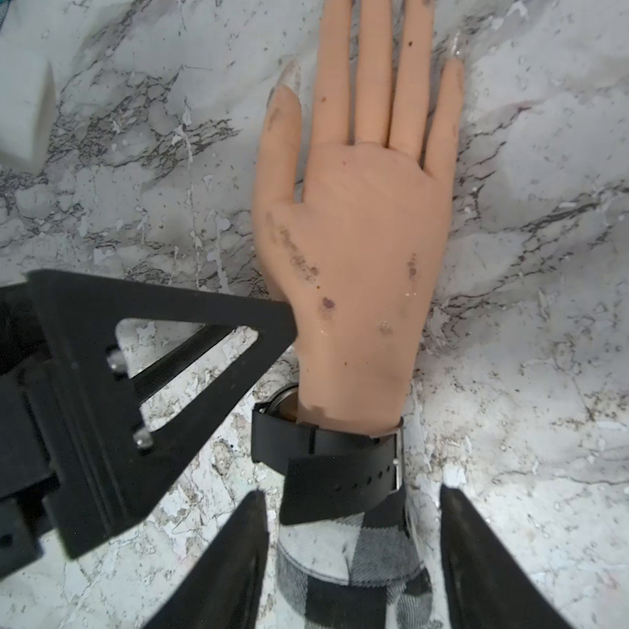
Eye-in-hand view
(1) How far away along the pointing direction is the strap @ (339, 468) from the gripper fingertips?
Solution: about 3 centimetres
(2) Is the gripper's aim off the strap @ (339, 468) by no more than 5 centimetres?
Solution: yes
